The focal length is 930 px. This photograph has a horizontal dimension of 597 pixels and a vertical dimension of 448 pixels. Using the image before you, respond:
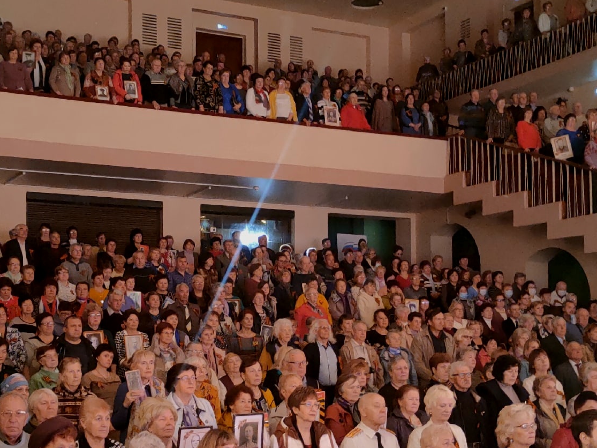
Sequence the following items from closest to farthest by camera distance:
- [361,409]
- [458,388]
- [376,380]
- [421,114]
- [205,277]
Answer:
1. [361,409]
2. [458,388]
3. [376,380]
4. [205,277]
5. [421,114]

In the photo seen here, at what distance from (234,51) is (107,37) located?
2.45 metres

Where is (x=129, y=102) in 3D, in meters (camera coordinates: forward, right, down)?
(12.53, -2.24, -1.59)

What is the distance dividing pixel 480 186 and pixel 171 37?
6.41 metres

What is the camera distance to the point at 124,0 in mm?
16500

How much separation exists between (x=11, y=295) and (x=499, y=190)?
7.47 meters

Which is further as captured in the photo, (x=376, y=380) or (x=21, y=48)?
(x=21, y=48)

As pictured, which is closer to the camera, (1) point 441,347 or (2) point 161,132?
(1) point 441,347

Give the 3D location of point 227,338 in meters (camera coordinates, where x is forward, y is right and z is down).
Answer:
(8.49, -0.65, 1.06)

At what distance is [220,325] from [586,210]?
227 inches

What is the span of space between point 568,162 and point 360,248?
10.9 feet

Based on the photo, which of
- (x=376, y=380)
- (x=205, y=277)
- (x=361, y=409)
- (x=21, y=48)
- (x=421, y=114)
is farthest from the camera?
(x=421, y=114)

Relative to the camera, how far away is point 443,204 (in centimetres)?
1587

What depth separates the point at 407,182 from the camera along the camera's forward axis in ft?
46.5

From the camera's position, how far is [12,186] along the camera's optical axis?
13680mm

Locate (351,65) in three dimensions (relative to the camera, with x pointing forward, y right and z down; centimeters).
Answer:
(1858, 101, -302)

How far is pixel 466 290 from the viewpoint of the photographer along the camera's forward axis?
473 inches

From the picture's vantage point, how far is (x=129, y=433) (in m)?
4.00

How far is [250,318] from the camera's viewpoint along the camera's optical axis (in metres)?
8.73

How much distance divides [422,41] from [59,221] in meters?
8.03

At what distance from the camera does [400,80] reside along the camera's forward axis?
18588mm

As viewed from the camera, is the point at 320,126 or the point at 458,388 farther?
the point at 320,126

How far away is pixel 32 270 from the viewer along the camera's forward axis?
10.0 meters
